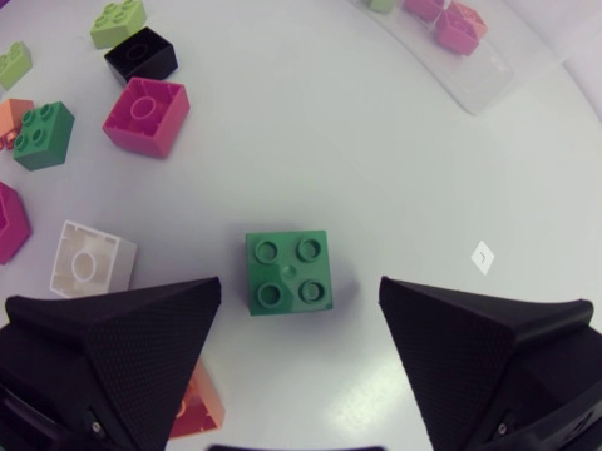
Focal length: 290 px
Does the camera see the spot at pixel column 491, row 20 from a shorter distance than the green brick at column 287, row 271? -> no
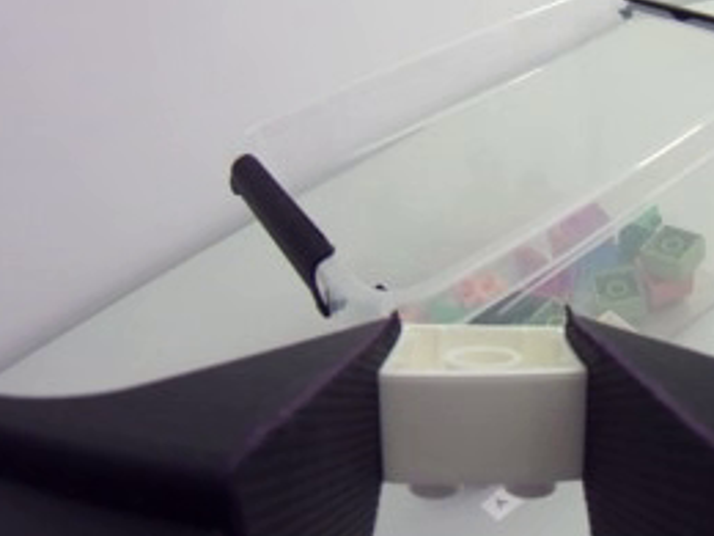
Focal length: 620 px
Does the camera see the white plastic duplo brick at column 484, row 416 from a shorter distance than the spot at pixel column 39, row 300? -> yes
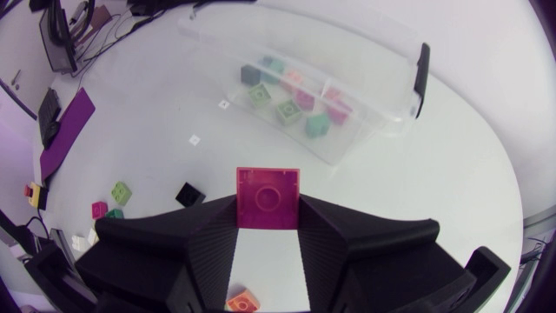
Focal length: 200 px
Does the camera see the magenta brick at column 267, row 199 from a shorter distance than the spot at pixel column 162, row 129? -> yes
